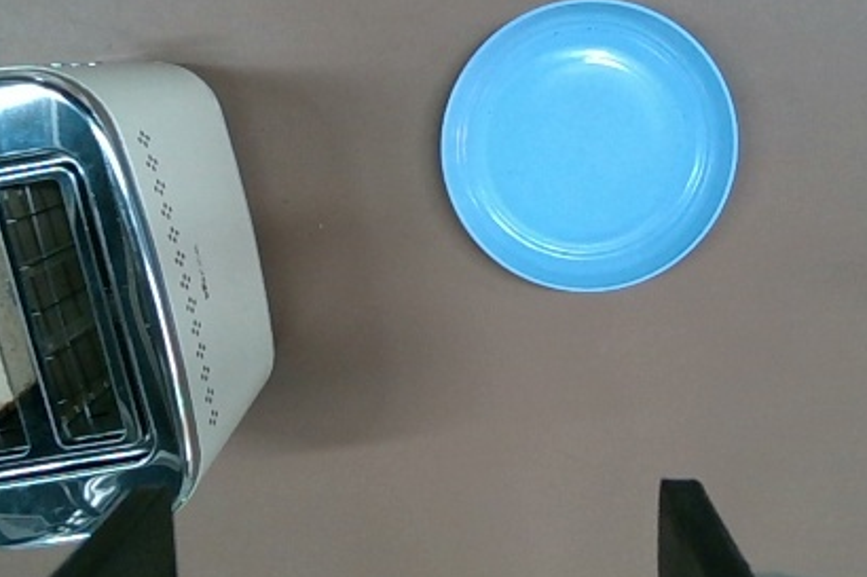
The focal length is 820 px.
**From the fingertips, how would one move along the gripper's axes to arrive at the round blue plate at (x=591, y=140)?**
3.6 inches right, 2.4 inches up, 16.1 inches forward

